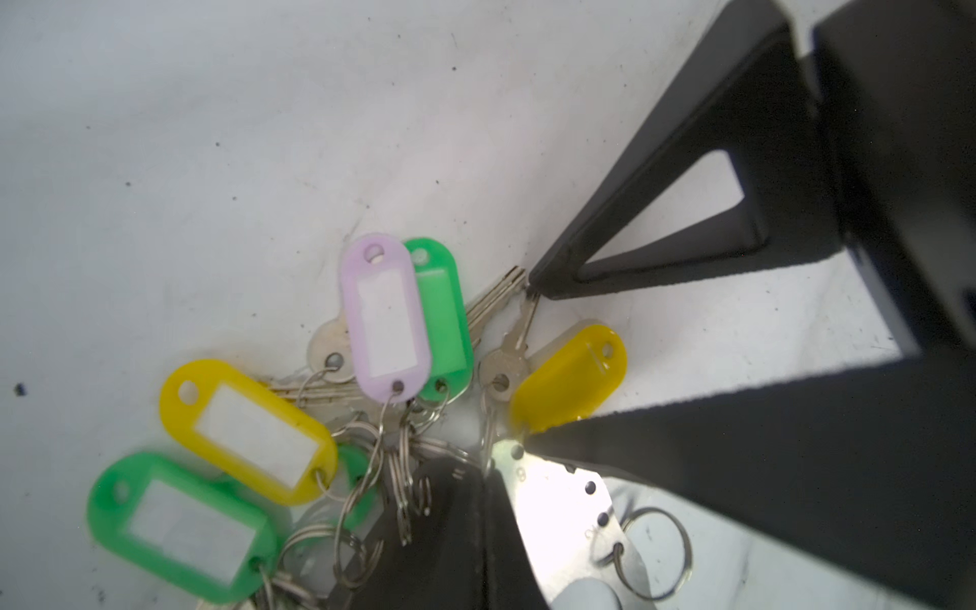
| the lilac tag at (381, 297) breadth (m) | 0.022 |
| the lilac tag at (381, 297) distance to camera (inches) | 4.1 |
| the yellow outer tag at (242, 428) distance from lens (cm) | 9.2 |
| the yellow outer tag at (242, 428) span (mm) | 50 |
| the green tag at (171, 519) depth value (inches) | 3.5 |
